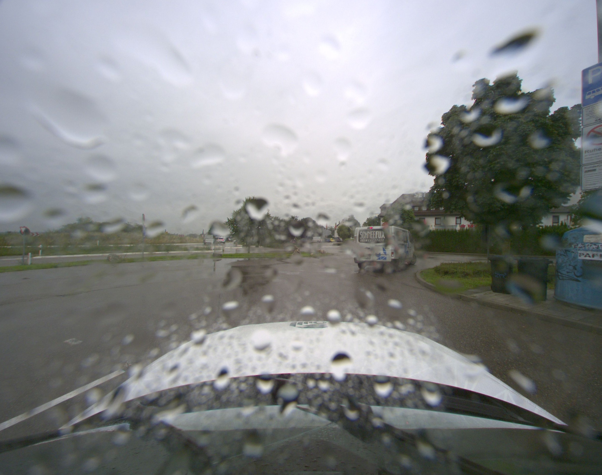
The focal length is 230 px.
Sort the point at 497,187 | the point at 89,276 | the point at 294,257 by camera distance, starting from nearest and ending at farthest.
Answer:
1. the point at 497,187
2. the point at 89,276
3. the point at 294,257

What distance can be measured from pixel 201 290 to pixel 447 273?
8216 mm

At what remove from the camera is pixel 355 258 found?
989cm

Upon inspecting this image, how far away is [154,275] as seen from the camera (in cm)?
903

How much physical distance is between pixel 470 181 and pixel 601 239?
13.9ft

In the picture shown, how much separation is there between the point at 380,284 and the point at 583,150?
6598mm

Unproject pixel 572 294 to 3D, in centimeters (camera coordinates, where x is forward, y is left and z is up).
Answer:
(435, -517, -111)

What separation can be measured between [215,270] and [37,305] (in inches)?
218

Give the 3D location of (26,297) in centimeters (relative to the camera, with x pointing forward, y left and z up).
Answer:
(580, 718, -155)

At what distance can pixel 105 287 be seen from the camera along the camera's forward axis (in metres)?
6.94

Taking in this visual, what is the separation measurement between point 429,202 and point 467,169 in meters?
2.59

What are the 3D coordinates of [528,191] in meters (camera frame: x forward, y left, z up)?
(7.65, -7.60, 1.49)

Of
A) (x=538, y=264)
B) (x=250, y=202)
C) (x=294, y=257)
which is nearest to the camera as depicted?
(x=538, y=264)

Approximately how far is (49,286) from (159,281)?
313 cm

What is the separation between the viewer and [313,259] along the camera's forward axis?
51.9 ft

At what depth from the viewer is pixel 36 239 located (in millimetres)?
35019

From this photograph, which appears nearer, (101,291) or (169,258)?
(101,291)

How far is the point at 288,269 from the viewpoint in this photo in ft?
34.3

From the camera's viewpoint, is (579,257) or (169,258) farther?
(169,258)

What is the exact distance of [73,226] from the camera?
5263 cm

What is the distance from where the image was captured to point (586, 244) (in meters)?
4.20

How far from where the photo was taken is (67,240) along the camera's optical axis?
37.3 meters

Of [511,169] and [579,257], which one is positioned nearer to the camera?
[579,257]
